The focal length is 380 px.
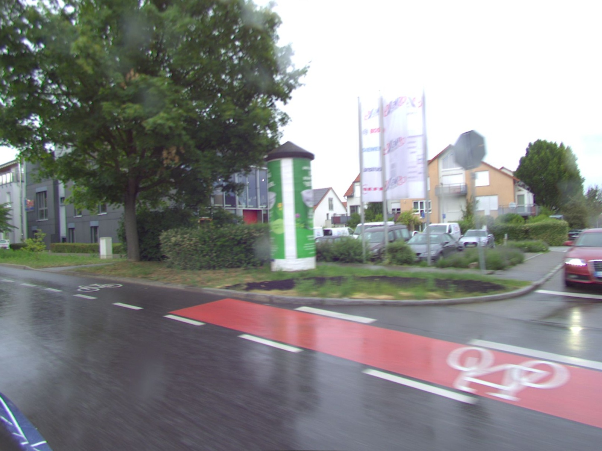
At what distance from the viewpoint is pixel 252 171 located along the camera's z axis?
1248 centimetres

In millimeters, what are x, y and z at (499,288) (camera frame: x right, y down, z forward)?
(4013, 1246, 7518)

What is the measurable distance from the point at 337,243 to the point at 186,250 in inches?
250

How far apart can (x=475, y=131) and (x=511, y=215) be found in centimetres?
3205

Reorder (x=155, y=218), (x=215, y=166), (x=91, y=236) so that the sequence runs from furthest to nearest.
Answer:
(x=91, y=236) > (x=155, y=218) > (x=215, y=166)

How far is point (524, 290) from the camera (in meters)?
7.73

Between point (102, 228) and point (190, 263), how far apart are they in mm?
21024

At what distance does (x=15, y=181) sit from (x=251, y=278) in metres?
41.3

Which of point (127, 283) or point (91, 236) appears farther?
point (91, 236)

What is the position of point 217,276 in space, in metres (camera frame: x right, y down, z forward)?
(-2.16, 1.29, 9.72)

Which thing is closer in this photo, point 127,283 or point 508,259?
point 127,283

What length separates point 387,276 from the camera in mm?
7977

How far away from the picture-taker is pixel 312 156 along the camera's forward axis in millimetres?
10273

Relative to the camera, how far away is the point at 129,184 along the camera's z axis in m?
12.8

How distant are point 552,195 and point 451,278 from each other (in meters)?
52.7

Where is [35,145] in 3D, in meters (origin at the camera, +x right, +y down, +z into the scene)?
(-8.08, -2.38, 11.55)

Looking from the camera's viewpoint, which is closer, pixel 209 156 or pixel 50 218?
pixel 209 156

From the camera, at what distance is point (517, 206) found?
137 feet

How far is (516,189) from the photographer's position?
41.8 metres

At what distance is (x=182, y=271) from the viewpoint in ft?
35.7

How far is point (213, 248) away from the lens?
11.0 metres

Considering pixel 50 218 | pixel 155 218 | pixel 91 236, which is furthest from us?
pixel 50 218

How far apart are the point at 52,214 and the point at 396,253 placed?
32.3m
